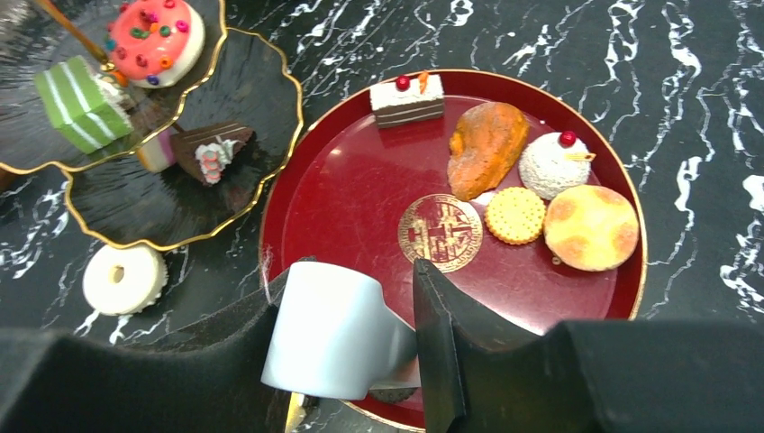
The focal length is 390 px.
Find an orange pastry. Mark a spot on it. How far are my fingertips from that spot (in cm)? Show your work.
Where the fingertips would meet: at (362, 267), depth ~ 14.9 cm
Orange pastry: at (590, 221), depth ~ 28.1 cm
Ahead = object depth - fingertip depth = 28.1 - 14.9 = 13.2 cm
Right of the fingertips ~ 15.8 cm
Down from the fingertips ~ -1.7 cm
Total distance = sqrt(ahead**2 + right**2 + down**2) = sqrt(13.2**2 + 15.8**2 + (-1.7)**2) = 20.7 cm
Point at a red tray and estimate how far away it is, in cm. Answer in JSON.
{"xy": [343, 218], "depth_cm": 35.4}
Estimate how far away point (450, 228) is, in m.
0.334
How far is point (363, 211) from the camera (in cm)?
35.3
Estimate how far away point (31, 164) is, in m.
0.252
